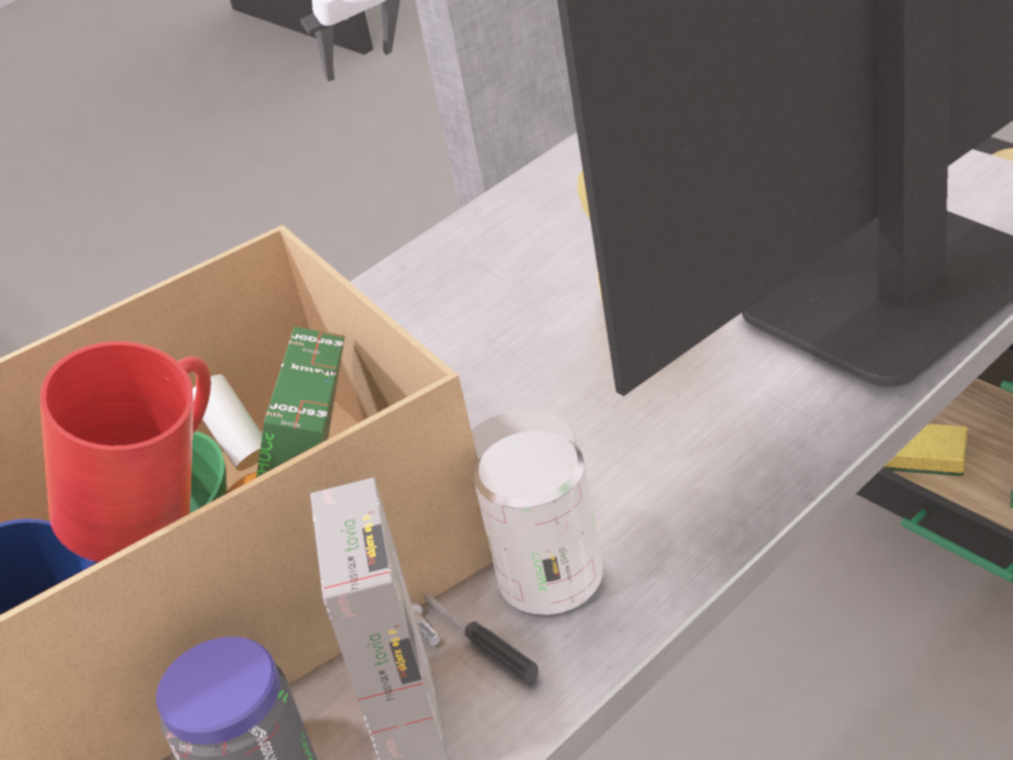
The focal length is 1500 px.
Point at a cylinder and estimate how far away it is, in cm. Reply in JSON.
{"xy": [231, 425], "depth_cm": 108.5}
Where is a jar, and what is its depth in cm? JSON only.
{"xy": [230, 705], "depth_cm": 87.3}
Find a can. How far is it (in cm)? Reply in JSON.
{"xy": [539, 522], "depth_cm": 97.3}
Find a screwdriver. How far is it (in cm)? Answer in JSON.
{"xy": [492, 643], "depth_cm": 100.3}
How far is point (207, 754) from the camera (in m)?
0.872
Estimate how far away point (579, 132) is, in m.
0.936
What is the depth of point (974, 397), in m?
2.075
